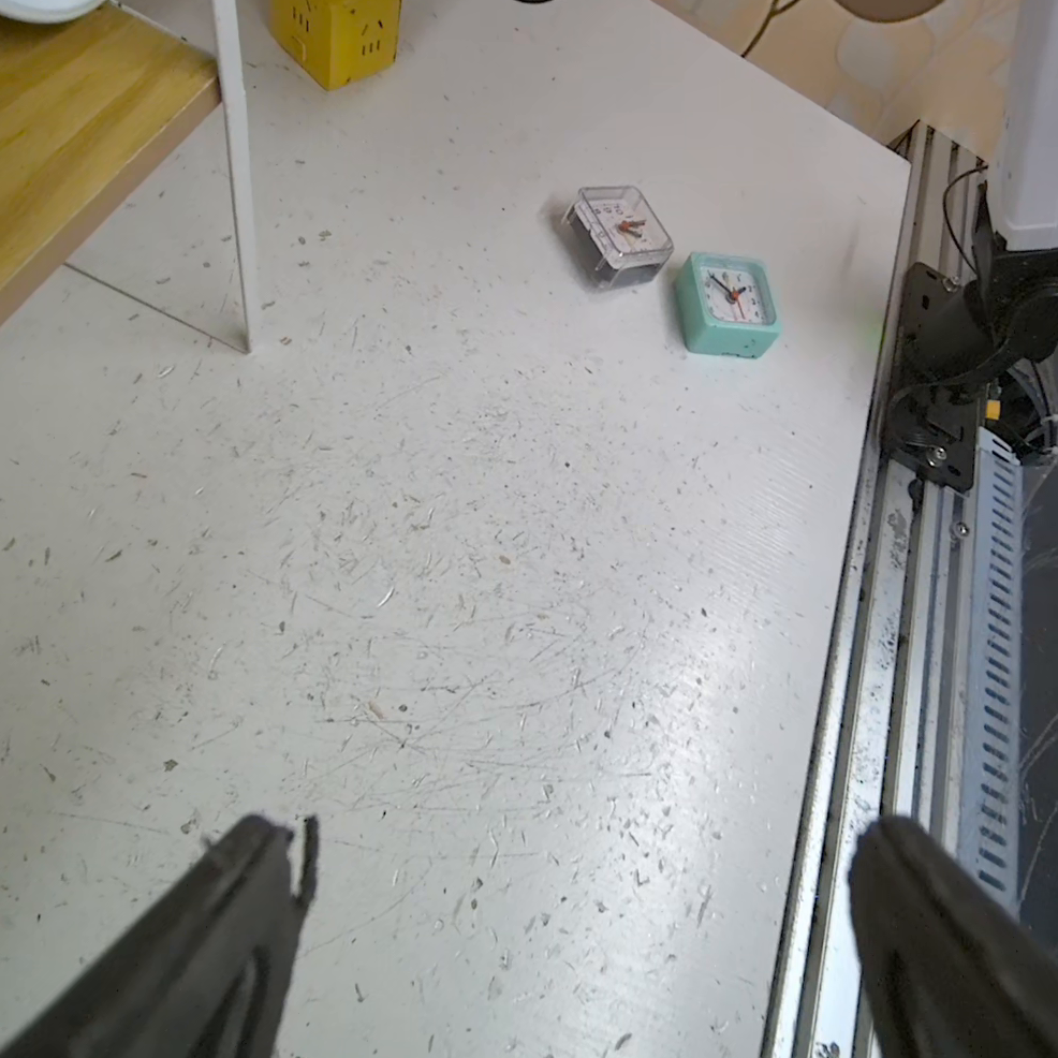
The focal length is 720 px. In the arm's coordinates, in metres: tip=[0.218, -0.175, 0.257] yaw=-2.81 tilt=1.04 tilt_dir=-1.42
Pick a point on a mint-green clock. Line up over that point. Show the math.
Mint-green clock: at (728, 310)
Going straight down, the gripper lands at: (404, 888)
Gap right in the image ~ 0.169 m
Gap up in the image ~ 0.311 m
Image right, in the arm's axes = (cos(yaw), sin(yaw)) = (cos(-2.81), sin(-2.81)) = (-0.946, -0.326)
Image up, in the arm's axes = (-sin(yaw), cos(yaw)) = (0.326, -0.946)
Move = gap right * image right + gap up * image up = 0.169 * (-0.946, -0.326) + 0.311 * (0.326, -0.946) = (-0.058, -0.349) m
New position = tip + move = (0.218, -0.175) + (-0.058, -0.349) = (0.160, -0.524) m
Distance to move = sqrt((-0.058)**2 + (-0.349)**2) = 0.354 m
Lined up already (within 0.02 m)? 0.354 >= 0.02, so no
